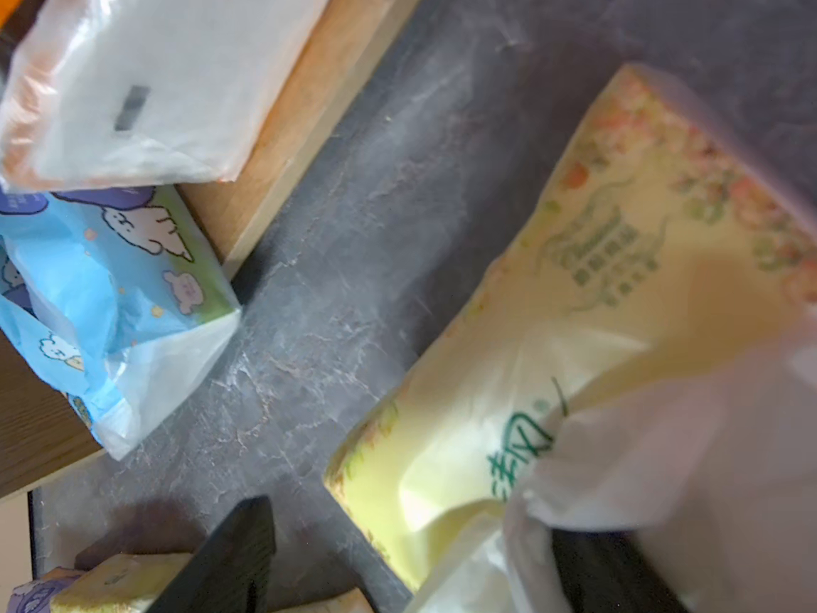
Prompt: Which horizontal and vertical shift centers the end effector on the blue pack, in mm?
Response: left by 107 millimeters / up by 18 millimeters

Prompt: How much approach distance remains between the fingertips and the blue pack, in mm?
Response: 83 millimeters

